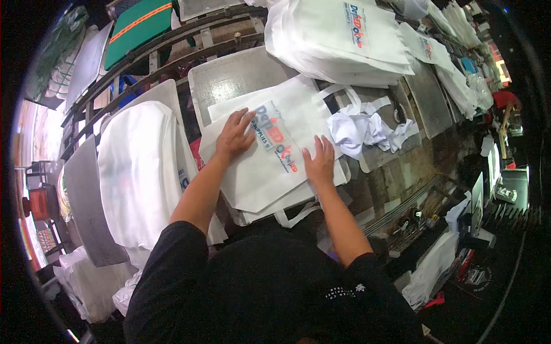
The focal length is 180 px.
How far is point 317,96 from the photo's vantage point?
533 mm

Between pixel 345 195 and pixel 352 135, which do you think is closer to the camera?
pixel 352 135

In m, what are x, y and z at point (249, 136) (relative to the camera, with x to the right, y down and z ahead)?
(-0.102, -0.094, 0.480)

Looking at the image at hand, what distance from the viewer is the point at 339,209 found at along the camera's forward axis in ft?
1.336

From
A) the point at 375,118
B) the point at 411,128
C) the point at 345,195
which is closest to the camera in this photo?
the point at 375,118

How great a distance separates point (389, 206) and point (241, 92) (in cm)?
166.3

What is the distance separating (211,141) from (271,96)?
22.4 cm

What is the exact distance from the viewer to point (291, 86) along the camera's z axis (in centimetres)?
50.9

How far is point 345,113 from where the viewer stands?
21.53 inches

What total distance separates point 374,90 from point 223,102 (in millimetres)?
553

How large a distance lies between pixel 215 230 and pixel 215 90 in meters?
0.427

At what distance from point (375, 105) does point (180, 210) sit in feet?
2.282

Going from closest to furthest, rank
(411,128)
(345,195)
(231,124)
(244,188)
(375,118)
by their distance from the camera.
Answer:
(231,124), (244,188), (375,118), (411,128), (345,195)

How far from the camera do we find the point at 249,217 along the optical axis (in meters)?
0.504

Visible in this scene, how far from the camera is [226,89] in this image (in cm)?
49.1

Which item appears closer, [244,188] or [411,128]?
[244,188]

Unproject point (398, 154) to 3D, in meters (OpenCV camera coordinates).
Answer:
(0.460, -0.065, 0.613)

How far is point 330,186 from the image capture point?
0.447m

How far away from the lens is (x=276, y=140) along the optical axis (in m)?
0.513

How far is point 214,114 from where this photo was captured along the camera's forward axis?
479 mm

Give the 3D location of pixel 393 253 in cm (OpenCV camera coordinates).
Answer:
(113.9, 88.6, 145.9)

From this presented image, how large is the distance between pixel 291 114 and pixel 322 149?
145mm
